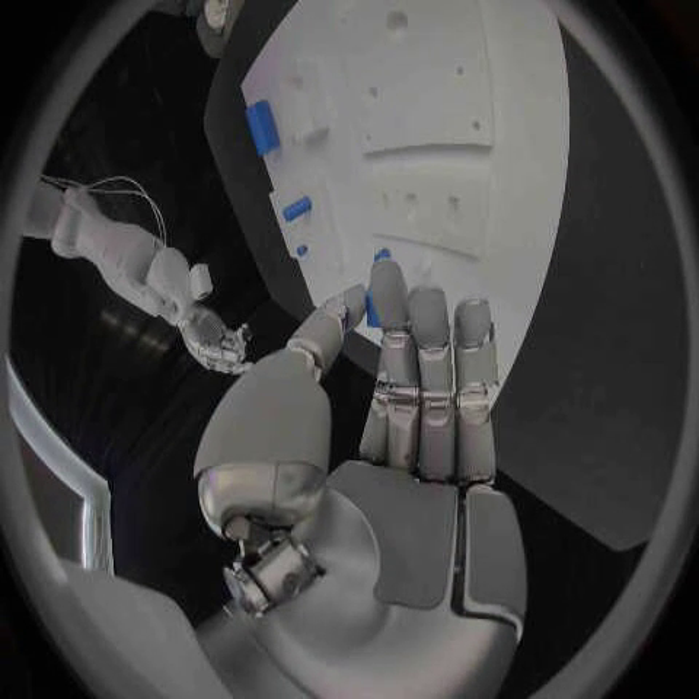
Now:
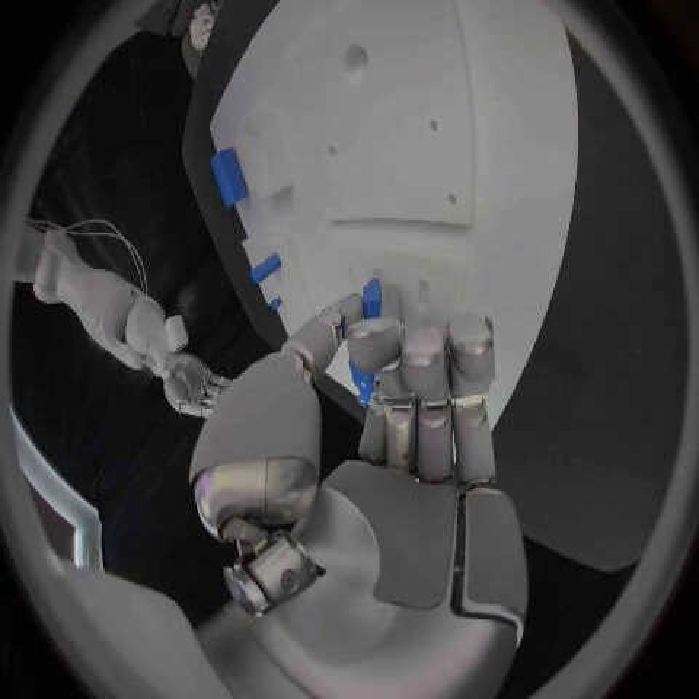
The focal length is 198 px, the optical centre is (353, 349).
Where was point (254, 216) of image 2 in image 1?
[285, 162]
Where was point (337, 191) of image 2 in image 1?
[375, 125]
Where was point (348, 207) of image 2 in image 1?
[385, 138]
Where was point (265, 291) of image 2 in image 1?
[291, 237]
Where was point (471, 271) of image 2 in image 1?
[493, 189]
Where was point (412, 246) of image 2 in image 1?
[442, 170]
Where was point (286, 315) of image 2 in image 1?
[311, 261]
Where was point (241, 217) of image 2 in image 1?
[268, 169]
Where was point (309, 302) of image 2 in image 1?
[337, 242]
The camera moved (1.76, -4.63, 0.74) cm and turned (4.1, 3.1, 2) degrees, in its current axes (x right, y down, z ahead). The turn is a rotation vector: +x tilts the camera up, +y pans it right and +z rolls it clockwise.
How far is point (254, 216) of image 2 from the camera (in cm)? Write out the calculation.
Match in image 1: (285, 162)
Lens distortion: too large to triangulate
Estimated depth ≈ 23.0 cm
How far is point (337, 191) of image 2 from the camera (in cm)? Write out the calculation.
Match in image 1: (375, 125)
Lens distortion: too large to triangulate
Estimated depth ≈ 12.5 cm
